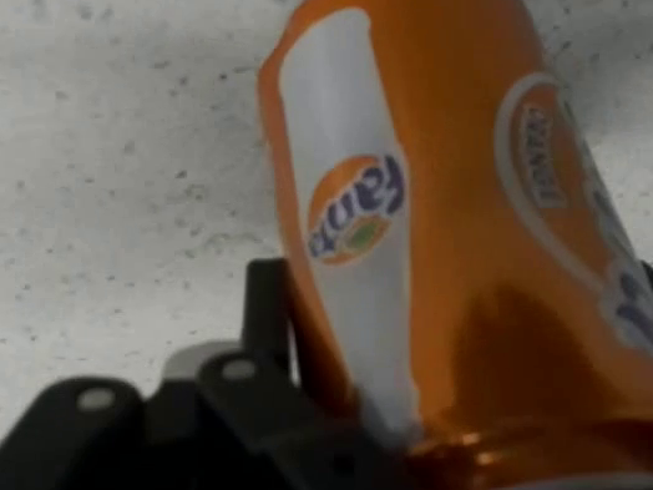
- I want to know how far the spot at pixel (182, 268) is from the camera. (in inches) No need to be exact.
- Approximately 10in.
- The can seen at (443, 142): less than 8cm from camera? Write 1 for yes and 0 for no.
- 0
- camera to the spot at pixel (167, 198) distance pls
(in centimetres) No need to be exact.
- Approximately 23cm.
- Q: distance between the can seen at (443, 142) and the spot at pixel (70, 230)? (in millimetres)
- Approximately 127mm.
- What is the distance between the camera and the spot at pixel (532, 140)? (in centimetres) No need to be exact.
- Approximately 15cm.
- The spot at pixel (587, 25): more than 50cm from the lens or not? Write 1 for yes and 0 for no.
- 0
